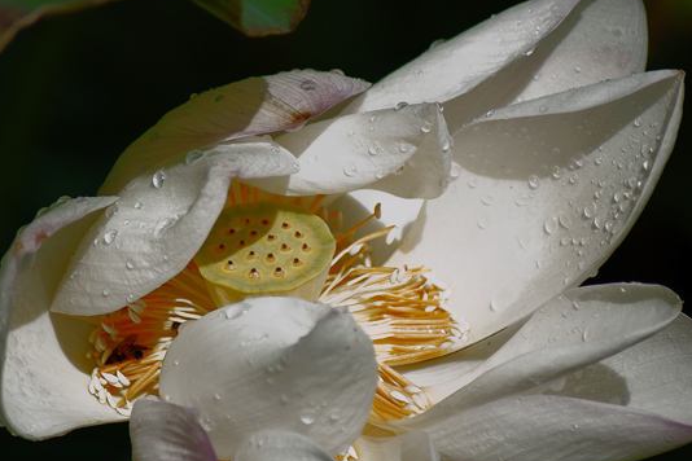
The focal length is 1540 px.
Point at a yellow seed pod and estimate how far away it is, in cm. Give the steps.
Position in the image: (266, 253)
Opposite edges: (195, 260), (334, 246)
Apparent size = √((334 − 195)² + (260 − 246)²) = 140 px
Physical size ≈ 3.5 cm
Depth = focal length × physical size / apparent size = 1540 × 3.5 / 140 = 38.5 cm
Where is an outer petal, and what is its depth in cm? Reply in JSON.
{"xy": [591, 412], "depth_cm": 34.0}
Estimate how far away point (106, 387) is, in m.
0.373
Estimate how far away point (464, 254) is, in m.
0.424
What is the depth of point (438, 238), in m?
0.425
